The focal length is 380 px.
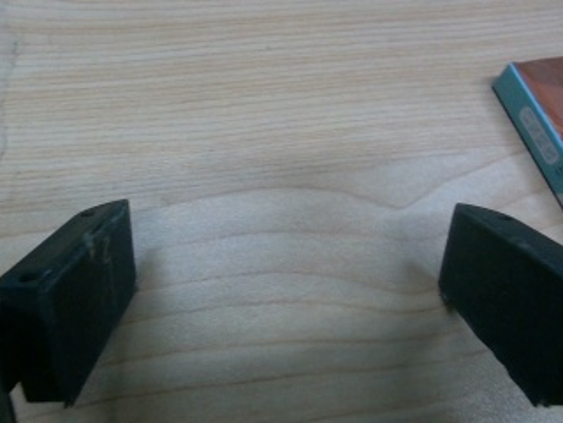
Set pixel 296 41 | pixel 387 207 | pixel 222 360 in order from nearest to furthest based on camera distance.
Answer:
pixel 222 360
pixel 387 207
pixel 296 41

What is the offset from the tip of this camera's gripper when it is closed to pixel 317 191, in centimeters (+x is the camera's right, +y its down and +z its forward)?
(0.9, -1.4, 0.0)

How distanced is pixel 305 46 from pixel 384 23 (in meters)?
0.03

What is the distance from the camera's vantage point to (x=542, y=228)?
11.3cm

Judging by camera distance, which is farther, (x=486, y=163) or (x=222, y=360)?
(x=486, y=163)

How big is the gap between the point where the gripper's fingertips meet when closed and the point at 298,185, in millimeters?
16

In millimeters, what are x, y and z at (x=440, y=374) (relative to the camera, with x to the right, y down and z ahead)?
(38, 39, 94)

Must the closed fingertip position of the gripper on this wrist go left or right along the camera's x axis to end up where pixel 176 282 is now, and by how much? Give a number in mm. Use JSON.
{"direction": "left", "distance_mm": 29}

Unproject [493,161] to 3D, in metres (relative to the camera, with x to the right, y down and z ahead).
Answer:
(0.065, -0.016, 0.123)

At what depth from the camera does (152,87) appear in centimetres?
12.8

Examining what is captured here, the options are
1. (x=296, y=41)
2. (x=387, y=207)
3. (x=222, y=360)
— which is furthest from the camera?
(x=296, y=41)

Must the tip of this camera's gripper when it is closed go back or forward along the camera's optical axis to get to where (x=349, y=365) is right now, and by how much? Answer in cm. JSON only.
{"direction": "back", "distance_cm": 2.0}

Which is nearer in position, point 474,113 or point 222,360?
point 222,360

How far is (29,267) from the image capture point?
0.06 metres

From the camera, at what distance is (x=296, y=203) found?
0.368 feet

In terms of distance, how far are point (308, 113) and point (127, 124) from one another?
59 mm

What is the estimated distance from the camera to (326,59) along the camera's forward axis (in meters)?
0.14

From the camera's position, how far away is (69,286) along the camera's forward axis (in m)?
0.06

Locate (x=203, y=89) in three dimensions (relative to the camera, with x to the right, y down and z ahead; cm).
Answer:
(-2.7, -4.2, 12.9)

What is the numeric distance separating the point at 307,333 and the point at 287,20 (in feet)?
0.38

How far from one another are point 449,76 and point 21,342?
14.5 cm

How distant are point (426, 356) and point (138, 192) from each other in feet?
0.29

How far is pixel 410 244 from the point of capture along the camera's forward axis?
0.357 feet

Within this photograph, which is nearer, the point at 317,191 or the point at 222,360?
the point at 222,360

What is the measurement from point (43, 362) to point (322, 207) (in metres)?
0.08

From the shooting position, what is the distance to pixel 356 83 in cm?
13.4

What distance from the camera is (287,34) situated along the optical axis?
0.468ft
